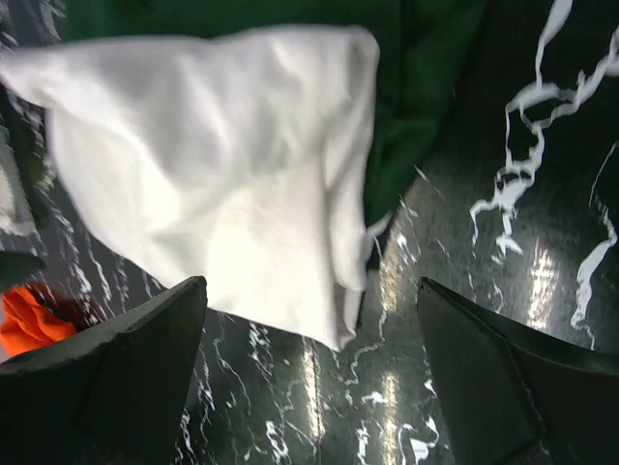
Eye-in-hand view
The estimated depth of the spot at column 54, row 442 from the camera is six centimetres.
The spot at column 427, row 151 sits twenty centimetres from the camera.
Looking at the spot at column 529, row 369 and the spot at column 239, row 352, what sits nearer the lens is the spot at column 529, row 369.
As for the spot at column 489, row 34 and the spot at column 210, row 426, the farther away is the spot at column 210, row 426.
